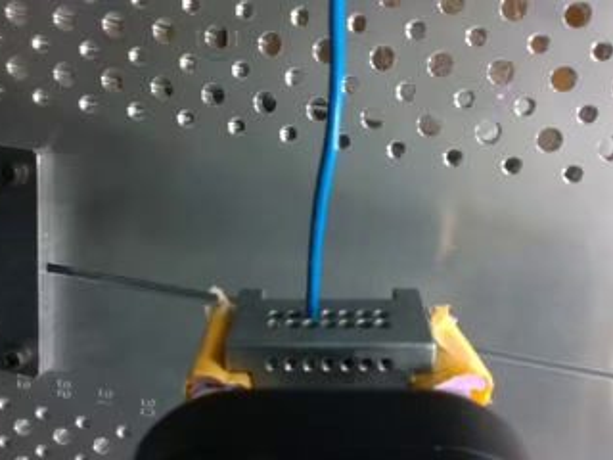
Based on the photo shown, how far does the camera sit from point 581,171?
196 mm

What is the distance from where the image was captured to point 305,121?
211 mm

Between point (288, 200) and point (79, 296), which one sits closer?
point (288, 200)

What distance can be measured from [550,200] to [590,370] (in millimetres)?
66

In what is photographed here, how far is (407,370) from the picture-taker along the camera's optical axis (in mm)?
107

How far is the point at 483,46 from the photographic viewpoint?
19.3cm

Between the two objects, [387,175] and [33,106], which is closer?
[387,175]

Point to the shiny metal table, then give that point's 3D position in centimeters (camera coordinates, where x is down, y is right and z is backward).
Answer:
(531,250), at (0.7, 8.0, -20.5)

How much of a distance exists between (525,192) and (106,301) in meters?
0.17

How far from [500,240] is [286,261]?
0.08 metres

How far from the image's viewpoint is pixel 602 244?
19.9 cm

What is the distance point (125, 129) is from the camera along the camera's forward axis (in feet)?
0.74

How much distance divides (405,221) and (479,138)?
3.9cm

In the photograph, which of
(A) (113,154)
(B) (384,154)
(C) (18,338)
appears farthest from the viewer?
(C) (18,338)

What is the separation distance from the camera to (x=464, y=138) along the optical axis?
0.20 m

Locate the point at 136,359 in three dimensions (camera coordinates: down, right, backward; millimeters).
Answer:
(55, -73, -248)

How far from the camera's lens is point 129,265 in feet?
0.78

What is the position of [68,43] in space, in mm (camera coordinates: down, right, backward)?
(-70, -90, -223)
